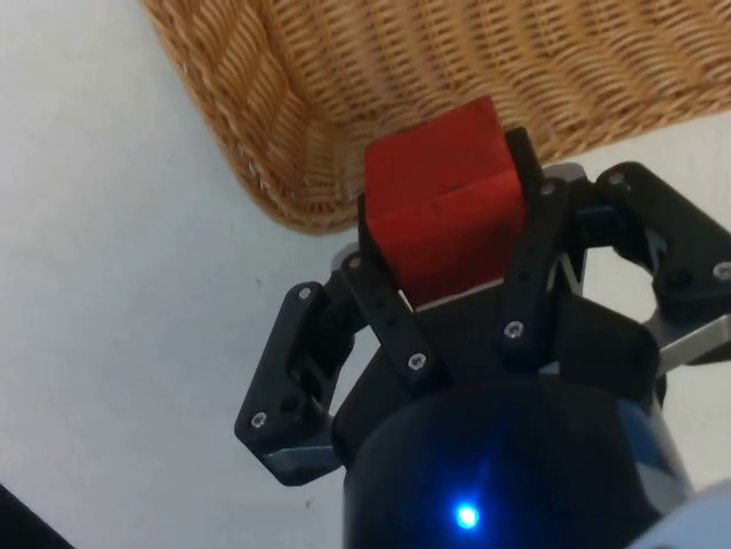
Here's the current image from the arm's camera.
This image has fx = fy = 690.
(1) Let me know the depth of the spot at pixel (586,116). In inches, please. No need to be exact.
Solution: 13 in
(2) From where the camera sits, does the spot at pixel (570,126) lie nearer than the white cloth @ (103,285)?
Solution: yes
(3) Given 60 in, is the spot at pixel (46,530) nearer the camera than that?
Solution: yes
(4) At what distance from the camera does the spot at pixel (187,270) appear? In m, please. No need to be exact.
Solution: 0.44 m
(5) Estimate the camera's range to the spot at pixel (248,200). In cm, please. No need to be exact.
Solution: 41 cm
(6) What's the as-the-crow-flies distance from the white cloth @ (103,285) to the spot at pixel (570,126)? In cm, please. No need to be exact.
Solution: 30 cm
